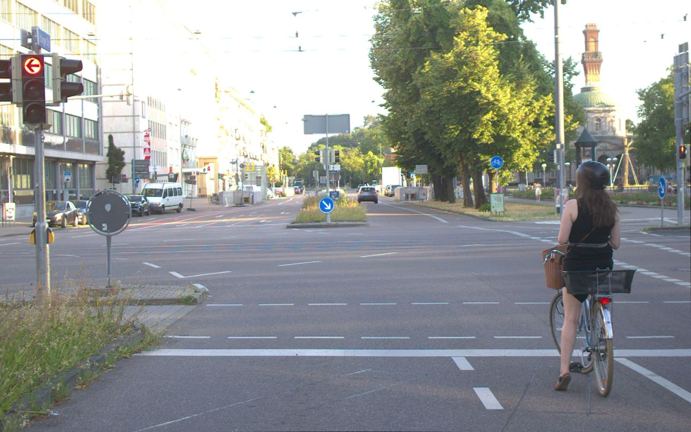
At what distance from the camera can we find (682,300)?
17.6m

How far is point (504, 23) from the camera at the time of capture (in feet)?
236

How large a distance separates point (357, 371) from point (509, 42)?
2425 inches

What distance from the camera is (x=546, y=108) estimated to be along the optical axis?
6687 cm

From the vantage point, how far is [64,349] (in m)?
10.0

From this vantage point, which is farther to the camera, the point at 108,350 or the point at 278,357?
the point at 278,357

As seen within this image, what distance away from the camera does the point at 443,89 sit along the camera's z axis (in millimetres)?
66386

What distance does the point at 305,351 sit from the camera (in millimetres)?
11782

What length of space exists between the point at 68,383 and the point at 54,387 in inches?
4.0

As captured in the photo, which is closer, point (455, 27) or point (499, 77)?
point (499, 77)

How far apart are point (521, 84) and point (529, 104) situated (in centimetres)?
128

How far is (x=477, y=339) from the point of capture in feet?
42.5

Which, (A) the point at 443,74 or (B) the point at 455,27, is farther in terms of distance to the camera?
(B) the point at 455,27

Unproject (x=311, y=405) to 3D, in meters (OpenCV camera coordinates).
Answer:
(-0.23, 1.38, 8.82)

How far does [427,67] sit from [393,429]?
72.0m

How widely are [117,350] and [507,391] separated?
3521 millimetres

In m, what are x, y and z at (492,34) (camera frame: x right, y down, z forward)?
(7.93, -9.34, 65.46)

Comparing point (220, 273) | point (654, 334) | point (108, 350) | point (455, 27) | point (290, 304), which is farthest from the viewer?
point (455, 27)

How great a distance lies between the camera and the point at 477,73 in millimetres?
65087

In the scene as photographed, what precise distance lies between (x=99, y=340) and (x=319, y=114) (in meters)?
43.2

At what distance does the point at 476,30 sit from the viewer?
66.3m

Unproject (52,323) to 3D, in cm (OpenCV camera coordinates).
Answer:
(-232, 89, 984)

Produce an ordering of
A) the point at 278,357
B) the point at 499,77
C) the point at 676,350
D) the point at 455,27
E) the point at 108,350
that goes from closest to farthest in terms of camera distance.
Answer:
the point at 108,350
the point at 278,357
the point at 676,350
the point at 499,77
the point at 455,27
